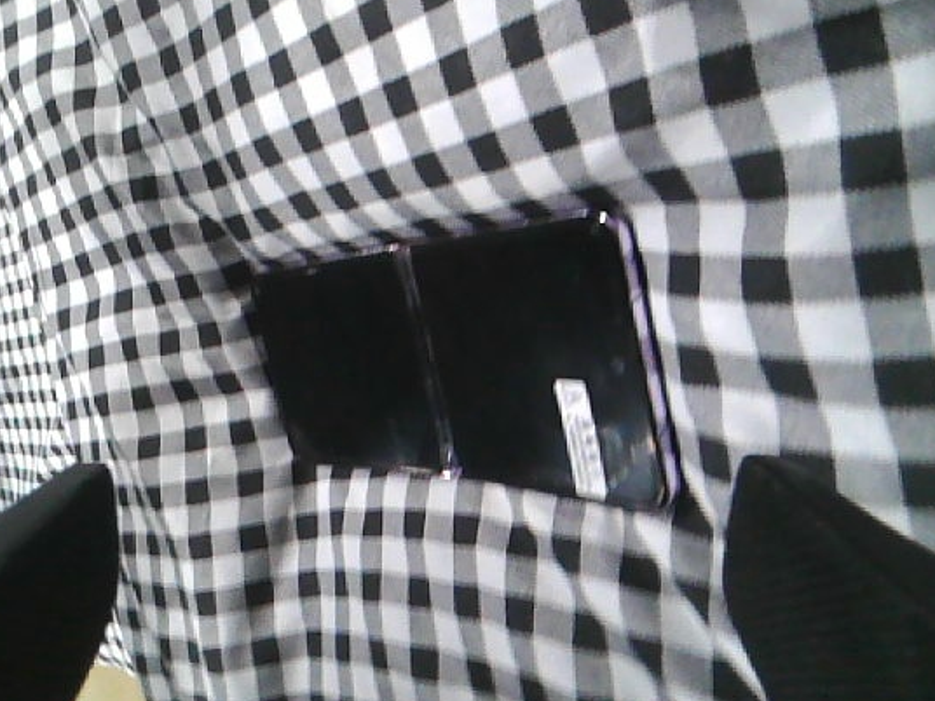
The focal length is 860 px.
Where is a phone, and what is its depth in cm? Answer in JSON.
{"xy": [489, 353], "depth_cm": 24.5}
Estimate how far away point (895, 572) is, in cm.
8.5
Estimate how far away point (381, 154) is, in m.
0.248
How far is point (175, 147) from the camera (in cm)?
32.6
